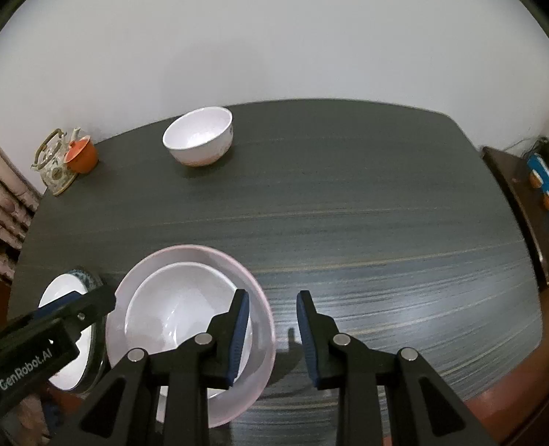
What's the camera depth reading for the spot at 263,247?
26.3 cm

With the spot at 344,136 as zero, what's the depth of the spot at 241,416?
-19.6 cm

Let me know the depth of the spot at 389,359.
6.5 cm

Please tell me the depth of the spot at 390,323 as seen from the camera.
20.4 cm

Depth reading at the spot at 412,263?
23.6 cm

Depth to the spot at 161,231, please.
28.6 cm

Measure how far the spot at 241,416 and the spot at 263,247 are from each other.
19.3 cm

